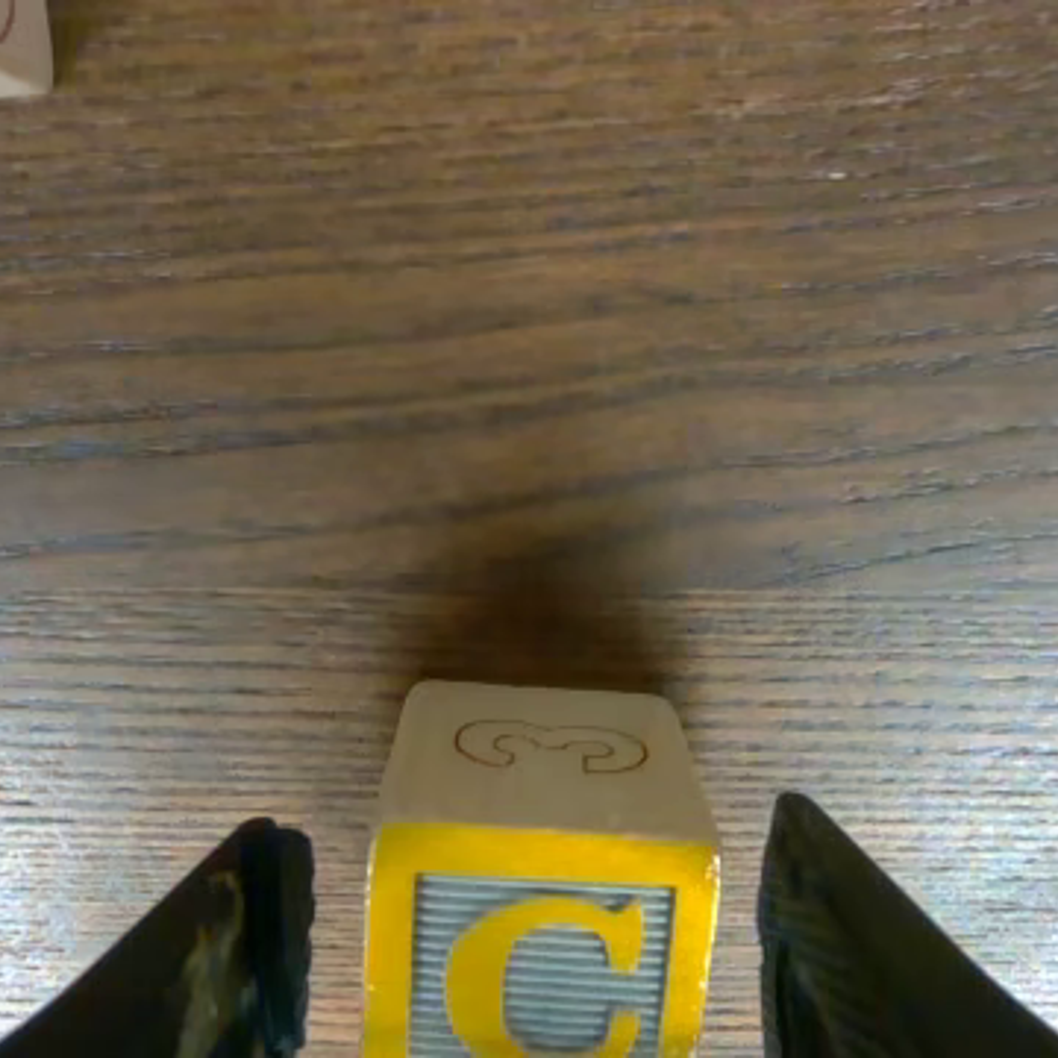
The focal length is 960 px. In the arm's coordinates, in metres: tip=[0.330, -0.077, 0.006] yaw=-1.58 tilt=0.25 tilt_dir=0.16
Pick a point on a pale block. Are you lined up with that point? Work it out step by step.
Pale block: pixel (542, 862)
Going straight down, the gripper lands at: (491, 869)
Error right in the image ~ 0.005 m
Error up in the image ~ 0.010 m
Image right, in the arm's axes = (cos(yaw), sin(yaw)) = (cos(-1.58), sin(-1.58)) = (-0.009, -1.000)
Image up, in the arm's axes = (-sin(yaw), cos(yaw)) = (1.000, -0.009)
Move = error right * image right + error up * image up = 0.005 * (-0.009, -1.000) + 0.010 * (1.000, -0.009) = (0.010, -0.005) m
Target = tip + move = (0.330, -0.077) + (0.010, -0.005) = (0.340, -0.082) m
Length of the move = sqrt(0.010**2 + (-0.005)**2) = 0.011 m
Lined up (within 0.02 m)? 0.011 < 0.02, so yes
